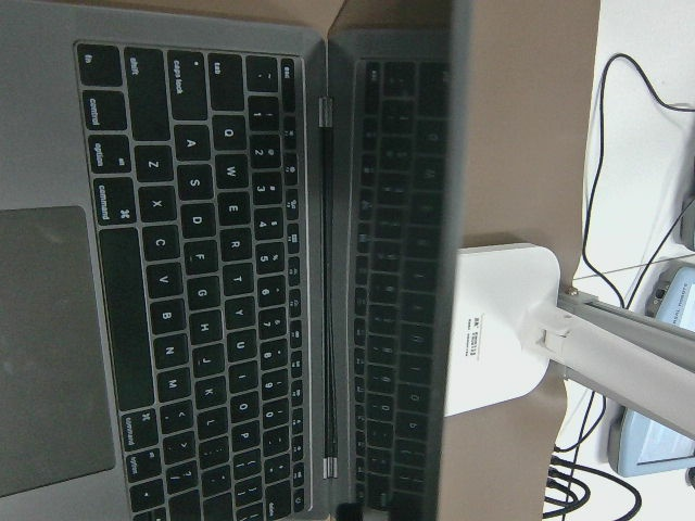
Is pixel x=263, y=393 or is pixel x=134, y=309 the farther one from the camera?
pixel x=263, y=393
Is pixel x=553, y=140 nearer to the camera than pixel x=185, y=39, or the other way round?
pixel x=185, y=39
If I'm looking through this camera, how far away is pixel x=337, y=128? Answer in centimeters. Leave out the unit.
28.0
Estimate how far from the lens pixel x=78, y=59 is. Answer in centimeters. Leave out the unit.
21.8
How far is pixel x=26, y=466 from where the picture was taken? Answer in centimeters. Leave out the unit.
24.5
